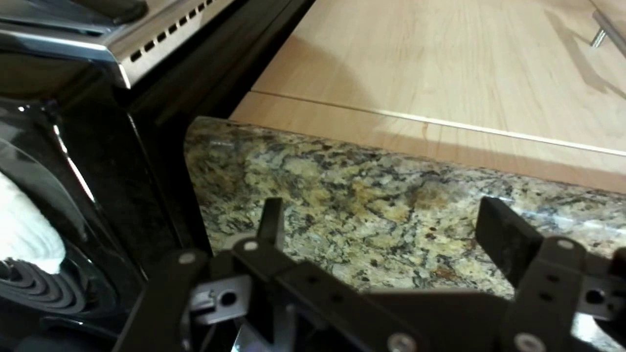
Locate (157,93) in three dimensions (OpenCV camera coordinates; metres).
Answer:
(-0.096, -0.051, 0.218)

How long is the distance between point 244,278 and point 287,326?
0.067 feet

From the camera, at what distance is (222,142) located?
0.775 ft

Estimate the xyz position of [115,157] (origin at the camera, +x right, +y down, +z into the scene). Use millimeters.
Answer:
(-111, -11, 200)

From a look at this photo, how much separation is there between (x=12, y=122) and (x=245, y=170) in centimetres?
12.2

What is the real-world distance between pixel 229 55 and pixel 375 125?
0.444 ft

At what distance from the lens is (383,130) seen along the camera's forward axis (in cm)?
30.2

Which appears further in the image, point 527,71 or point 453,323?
point 527,71

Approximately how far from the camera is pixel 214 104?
0.282m

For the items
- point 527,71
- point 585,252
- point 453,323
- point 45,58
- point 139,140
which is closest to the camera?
point 453,323

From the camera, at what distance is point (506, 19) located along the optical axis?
485 mm

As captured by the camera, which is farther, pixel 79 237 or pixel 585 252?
pixel 79 237

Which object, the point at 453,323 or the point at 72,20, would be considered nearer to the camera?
the point at 453,323

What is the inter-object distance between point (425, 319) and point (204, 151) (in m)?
0.192

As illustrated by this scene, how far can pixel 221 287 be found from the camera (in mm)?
111

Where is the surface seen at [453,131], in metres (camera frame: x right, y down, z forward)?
(0.118, -0.039, 0.306)

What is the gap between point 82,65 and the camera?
0.581 ft

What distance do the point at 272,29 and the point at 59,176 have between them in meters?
0.262

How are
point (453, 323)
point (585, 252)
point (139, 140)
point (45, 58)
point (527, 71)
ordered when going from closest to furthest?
point (453, 323), point (585, 252), point (45, 58), point (139, 140), point (527, 71)

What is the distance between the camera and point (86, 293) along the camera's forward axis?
0.300m

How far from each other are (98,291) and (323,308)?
285 mm

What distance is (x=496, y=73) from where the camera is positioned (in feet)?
1.244

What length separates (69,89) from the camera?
0.546 feet
